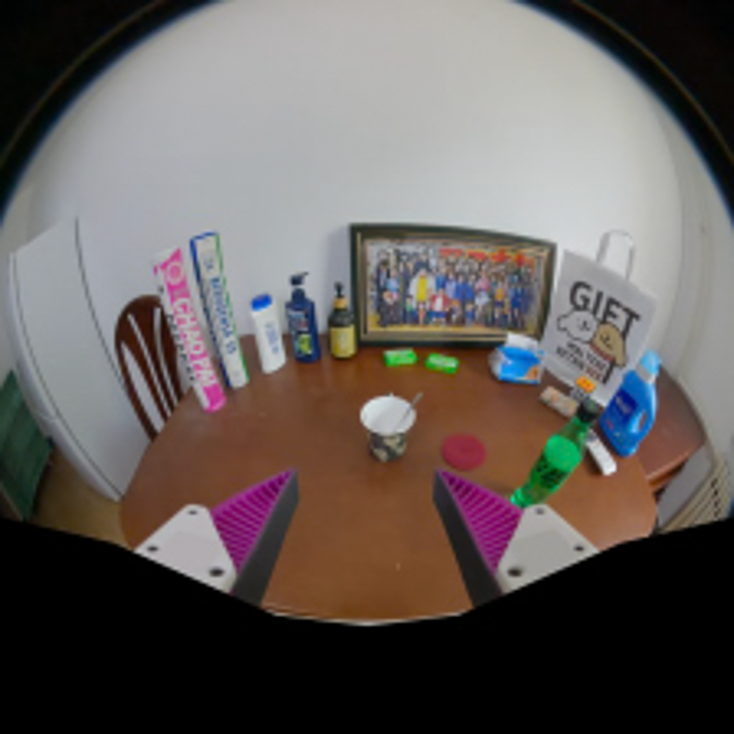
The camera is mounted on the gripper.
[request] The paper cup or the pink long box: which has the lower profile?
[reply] The paper cup.
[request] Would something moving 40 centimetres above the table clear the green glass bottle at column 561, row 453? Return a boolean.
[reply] True
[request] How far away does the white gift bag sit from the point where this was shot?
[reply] 54.7 centimetres.
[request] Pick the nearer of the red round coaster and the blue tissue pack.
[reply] The red round coaster.
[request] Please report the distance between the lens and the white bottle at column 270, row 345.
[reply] 71.9 centimetres.
